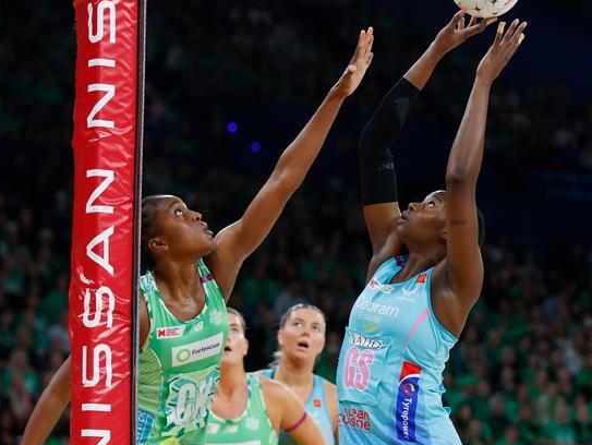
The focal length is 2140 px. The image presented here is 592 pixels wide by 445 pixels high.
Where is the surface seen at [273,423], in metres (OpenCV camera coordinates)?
(-0.13, 1.15, 12.19)

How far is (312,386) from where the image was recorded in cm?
1408

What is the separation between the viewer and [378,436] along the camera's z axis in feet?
28.7

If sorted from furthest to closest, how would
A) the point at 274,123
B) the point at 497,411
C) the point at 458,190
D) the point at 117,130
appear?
the point at 274,123 → the point at 497,411 → the point at 458,190 → the point at 117,130

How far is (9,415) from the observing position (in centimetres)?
1805

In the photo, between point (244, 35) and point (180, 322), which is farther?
point (244, 35)

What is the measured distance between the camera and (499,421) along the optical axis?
78.2ft

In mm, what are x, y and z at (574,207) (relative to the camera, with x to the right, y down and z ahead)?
(4173, -221, 32101)

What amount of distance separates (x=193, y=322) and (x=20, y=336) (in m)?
11.6

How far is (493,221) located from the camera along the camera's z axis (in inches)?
1231

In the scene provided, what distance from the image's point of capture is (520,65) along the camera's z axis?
38996 mm

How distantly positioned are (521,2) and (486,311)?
40.5 feet

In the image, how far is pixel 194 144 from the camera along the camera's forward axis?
28525 millimetres

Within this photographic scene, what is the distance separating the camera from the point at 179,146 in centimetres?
2818

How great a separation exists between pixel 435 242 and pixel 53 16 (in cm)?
2076

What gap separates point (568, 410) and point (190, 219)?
630 inches

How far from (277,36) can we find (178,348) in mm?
25580

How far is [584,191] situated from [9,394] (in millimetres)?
15700

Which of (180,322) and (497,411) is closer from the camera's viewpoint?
(180,322)

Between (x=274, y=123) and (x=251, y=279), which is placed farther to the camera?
(x=274, y=123)

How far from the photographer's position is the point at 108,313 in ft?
22.9

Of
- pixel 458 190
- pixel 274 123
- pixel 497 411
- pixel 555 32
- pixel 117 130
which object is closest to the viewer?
pixel 117 130

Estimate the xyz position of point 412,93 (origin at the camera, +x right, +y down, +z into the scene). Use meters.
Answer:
(0.56, -0.62, 10.23)
